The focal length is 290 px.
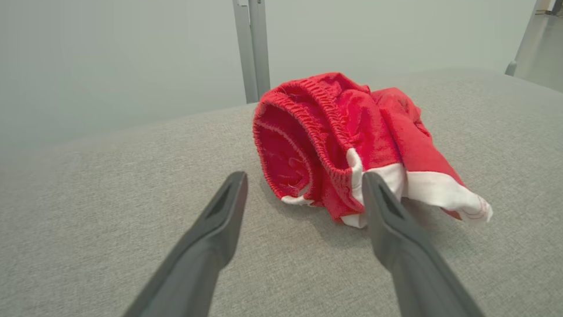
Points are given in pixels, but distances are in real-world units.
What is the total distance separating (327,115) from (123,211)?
18.8cm

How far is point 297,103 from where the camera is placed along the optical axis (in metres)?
0.196

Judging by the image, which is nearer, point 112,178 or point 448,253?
point 448,253

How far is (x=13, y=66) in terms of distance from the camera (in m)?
0.508

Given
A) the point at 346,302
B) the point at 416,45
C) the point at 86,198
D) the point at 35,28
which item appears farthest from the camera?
the point at 416,45

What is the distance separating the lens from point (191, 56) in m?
0.611

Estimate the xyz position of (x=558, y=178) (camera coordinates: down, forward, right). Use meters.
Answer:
(0.020, 0.257, 0.272)

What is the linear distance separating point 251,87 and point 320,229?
0.528 meters

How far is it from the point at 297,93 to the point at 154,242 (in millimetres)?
154

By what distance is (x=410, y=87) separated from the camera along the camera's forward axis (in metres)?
0.467

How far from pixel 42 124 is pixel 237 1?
457 mm

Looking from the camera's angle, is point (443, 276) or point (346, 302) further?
point (346, 302)

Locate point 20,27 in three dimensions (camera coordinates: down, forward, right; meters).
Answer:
(-0.222, 0.485, -0.440)

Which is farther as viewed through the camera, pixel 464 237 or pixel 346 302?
pixel 464 237

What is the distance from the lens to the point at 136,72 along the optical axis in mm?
588

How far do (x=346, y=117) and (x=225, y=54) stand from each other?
50.5 cm

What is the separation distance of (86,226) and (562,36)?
10.952ft

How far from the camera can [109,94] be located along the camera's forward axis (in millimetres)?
589

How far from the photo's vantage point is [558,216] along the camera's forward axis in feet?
0.721

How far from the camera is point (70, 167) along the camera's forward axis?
30.1cm

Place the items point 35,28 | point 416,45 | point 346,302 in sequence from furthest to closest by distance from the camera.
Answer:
point 416,45 → point 35,28 → point 346,302

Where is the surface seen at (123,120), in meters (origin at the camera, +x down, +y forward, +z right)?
(-0.081, 0.623, -0.336)

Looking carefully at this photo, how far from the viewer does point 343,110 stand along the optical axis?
0.206 meters
